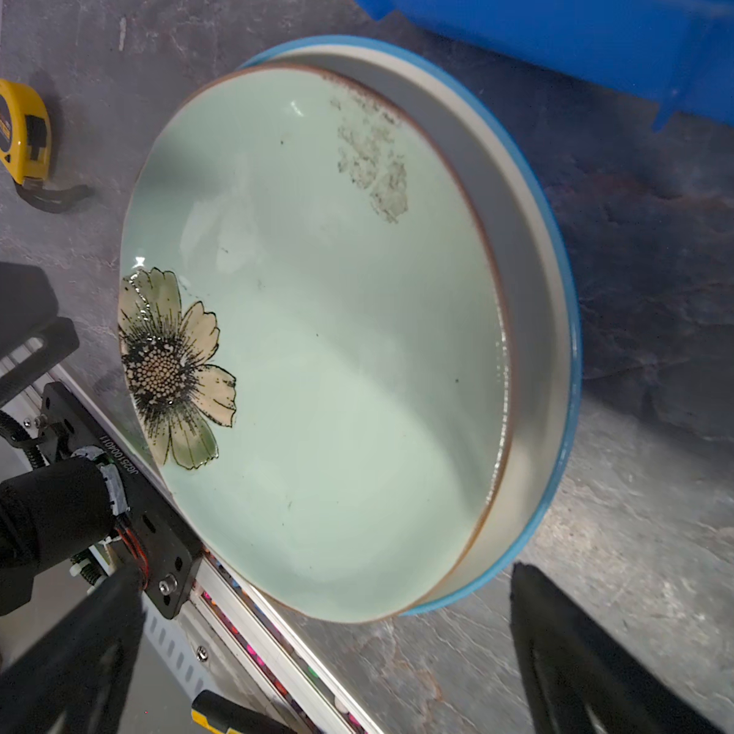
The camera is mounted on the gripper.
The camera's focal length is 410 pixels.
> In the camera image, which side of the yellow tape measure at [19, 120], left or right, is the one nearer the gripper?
right
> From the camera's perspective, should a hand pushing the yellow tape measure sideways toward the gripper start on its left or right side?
left
